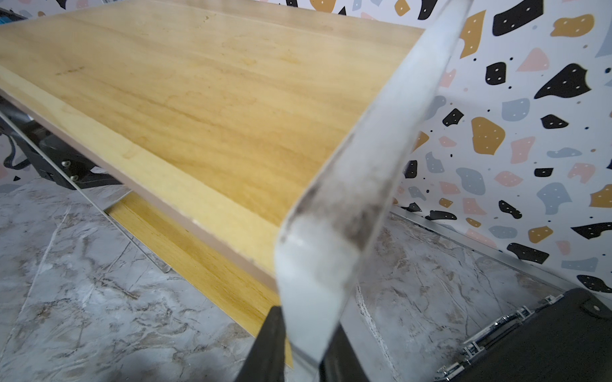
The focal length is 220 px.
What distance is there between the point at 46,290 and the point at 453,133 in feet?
2.331

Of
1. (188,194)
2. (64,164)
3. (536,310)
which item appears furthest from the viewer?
(536,310)

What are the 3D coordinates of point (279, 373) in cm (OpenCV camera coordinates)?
(-0.9, 5.7, 7.5)

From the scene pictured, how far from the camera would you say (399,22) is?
12.45 inches

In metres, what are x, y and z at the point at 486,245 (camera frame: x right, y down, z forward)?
(0.352, 0.099, 0.446)

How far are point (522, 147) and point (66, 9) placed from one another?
952 mm

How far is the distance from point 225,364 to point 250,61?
0.353m

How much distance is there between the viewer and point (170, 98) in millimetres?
104

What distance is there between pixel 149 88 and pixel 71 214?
54.2cm

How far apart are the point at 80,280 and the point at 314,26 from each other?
510 millimetres

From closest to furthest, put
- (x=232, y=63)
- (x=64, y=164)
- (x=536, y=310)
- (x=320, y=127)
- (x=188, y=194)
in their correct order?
(x=188, y=194), (x=320, y=127), (x=232, y=63), (x=64, y=164), (x=536, y=310)

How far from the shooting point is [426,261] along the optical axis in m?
0.413

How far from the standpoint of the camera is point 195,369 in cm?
30.4

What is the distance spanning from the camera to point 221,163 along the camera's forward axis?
7.7cm

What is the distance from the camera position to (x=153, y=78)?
116 mm

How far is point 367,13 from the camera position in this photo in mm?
328

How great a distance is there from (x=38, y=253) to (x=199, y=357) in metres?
0.369

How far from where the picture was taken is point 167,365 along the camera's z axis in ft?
1.004

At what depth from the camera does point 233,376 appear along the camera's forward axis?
0.989 ft

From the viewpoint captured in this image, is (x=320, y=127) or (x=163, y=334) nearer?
(x=320, y=127)

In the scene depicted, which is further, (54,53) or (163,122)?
(54,53)

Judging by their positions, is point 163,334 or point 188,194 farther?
point 163,334

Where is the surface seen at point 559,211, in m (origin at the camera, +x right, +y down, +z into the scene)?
(0.396, 0.029, 0.358)
